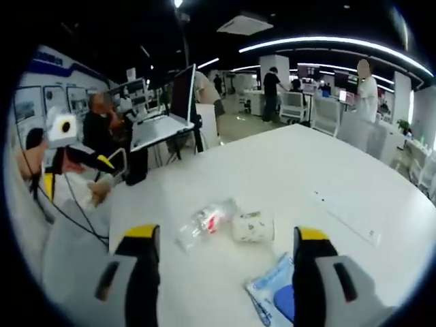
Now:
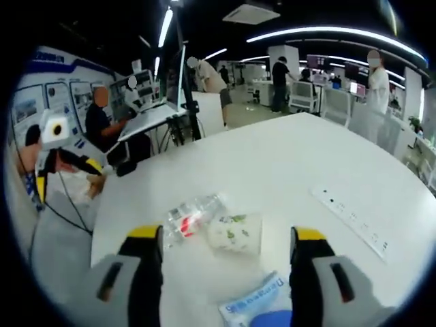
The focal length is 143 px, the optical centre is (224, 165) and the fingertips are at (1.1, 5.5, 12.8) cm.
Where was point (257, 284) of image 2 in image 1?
[273, 264]
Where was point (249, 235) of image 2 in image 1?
[265, 225]
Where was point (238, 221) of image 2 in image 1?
[255, 216]
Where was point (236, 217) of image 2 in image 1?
[253, 214]
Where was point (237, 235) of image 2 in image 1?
[255, 226]
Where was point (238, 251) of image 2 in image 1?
[255, 240]
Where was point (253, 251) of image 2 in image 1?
[268, 237]
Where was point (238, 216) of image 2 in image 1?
[254, 213]
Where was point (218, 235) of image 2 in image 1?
[241, 228]
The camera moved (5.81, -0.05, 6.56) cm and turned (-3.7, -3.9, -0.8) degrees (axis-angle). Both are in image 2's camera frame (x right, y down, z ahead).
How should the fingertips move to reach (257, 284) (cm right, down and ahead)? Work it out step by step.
Same point in image 1: (273, 264)
Lens distortion: too large to triangulate
Depth by eye ≈ 16.0 cm
Right of the camera ≈ 5.1 cm
Down from the camera ≈ 18.5 cm
Offset = (right, down, depth) - fingertips = (5.1, 18.5, 16.0) - (1.1, 5.5, 12.8) = (4.0, 13.0, 3.2) cm
Between the fingers? no
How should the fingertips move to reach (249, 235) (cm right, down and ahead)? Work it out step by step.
Same point in image 1: (265, 225)
Lens distortion: too large to triangulate
Depth by eye ≈ 18.2 cm
Right of the camera ≈ 3.5 cm
Down from the camera ≈ 9.9 cm
Offset = (right, down, depth) - fingertips = (3.5, 9.9, 18.2) - (1.1, 5.5, 12.8) = (2.4, 4.4, 5.4) cm
Between the fingers? no
